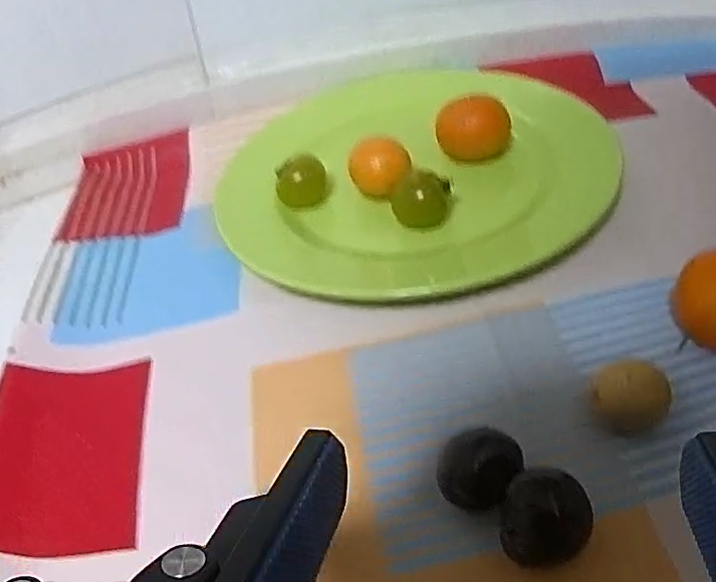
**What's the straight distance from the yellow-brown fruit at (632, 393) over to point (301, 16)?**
33.1 centimetres

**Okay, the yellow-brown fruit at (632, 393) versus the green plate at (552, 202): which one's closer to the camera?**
the yellow-brown fruit

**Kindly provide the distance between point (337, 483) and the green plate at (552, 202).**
21.5 centimetres

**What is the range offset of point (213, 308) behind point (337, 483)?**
18.2 centimetres

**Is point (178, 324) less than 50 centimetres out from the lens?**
yep

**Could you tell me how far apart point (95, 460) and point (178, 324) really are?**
8.0 centimetres

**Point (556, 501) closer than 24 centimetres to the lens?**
yep

